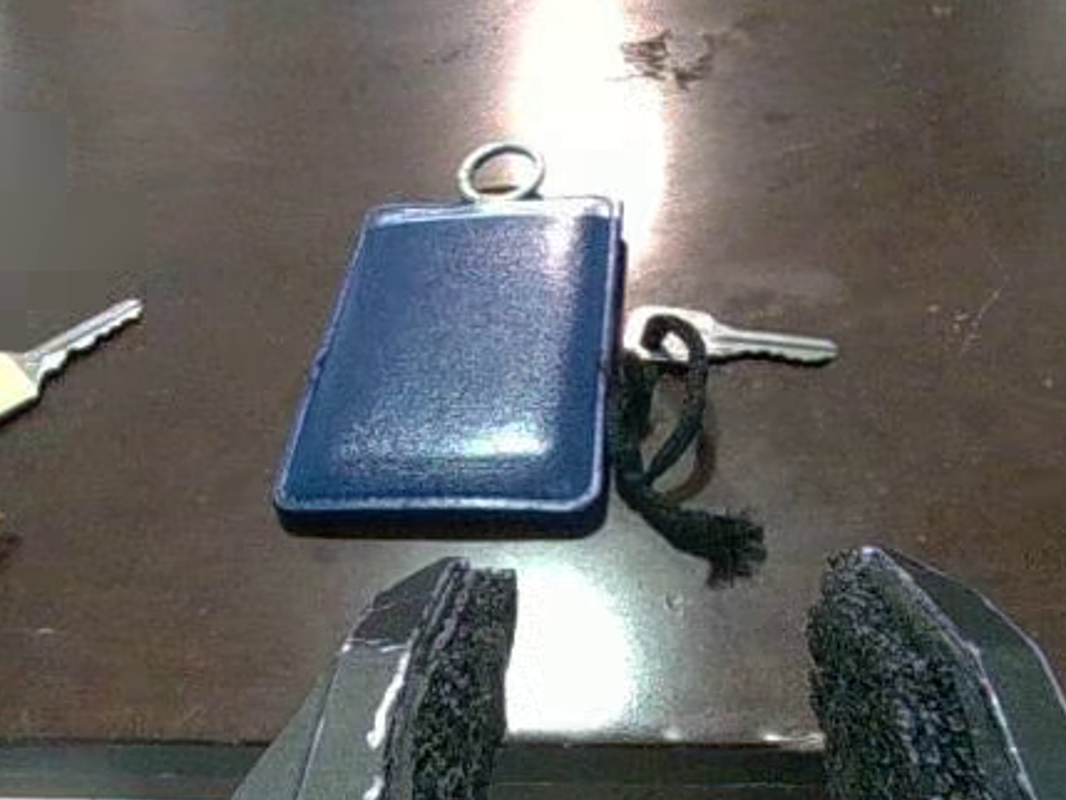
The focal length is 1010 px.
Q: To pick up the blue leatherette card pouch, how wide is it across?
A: Width-wise, the blue leatherette card pouch comes in at 6.9 centimetres.
